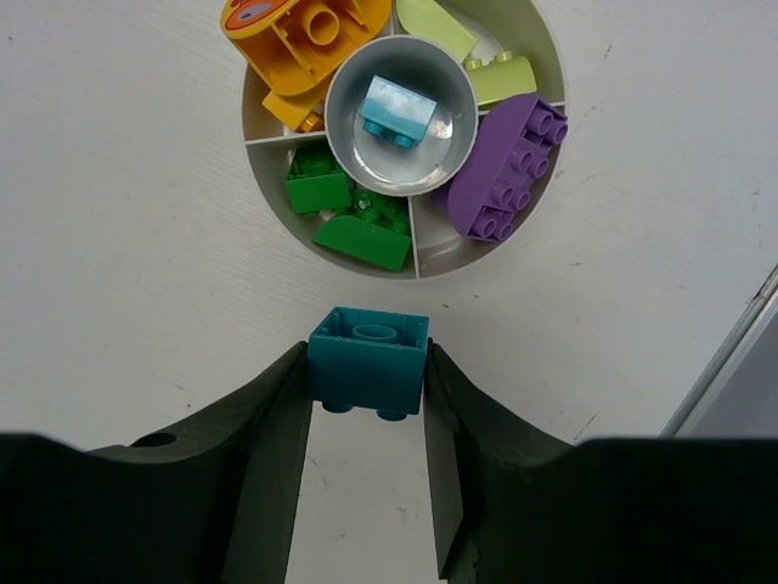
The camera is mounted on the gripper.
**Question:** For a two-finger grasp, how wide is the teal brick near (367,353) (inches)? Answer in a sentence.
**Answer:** Width-wise, the teal brick near (367,353) comes in at 1.2 in.

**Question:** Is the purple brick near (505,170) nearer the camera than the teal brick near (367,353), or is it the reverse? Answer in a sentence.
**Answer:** Of the purple brick near (505,170) and the teal brick near (367,353), the camera is closer to the teal brick.

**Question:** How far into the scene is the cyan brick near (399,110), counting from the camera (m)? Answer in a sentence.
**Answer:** The distance between the lens and the cyan brick near (399,110) is 0.215 m.

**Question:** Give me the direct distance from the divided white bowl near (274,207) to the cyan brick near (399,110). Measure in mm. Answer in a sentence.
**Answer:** The estimated distance from the cyan brick near (399,110) to the divided white bowl near (274,207) is 75 mm.

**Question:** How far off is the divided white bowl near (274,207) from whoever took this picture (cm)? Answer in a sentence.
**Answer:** Along the camera's viewing axis, the divided white bowl near (274,207) is 23.0 cm out.

